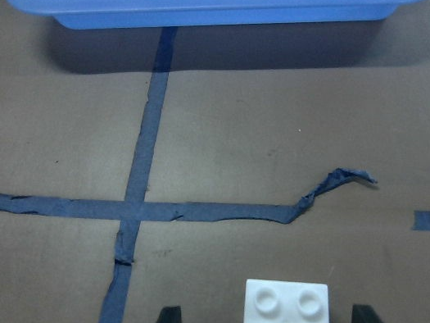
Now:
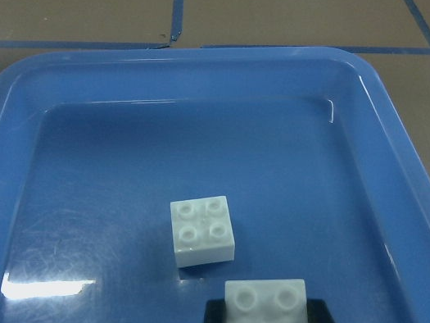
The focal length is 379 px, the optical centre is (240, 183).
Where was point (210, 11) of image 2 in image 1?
out of view
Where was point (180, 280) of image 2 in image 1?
out of view
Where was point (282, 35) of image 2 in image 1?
out of view
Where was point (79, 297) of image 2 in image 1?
out of view
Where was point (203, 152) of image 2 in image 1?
out of view
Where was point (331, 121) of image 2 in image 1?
out of view
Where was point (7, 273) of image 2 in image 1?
out of view
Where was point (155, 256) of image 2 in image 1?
out of view
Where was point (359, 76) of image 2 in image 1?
out of view
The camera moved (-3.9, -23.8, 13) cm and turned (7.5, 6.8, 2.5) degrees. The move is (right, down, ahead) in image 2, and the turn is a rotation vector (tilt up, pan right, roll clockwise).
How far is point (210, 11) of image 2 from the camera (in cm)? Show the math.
Match in image 1: out of view, so can't triangulate
Depth by eye ~ 37.2 cm
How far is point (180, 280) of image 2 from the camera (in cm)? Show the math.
Match in image 1: out of view, so can't triangulate
Depth by eye ~ 20.8 cm
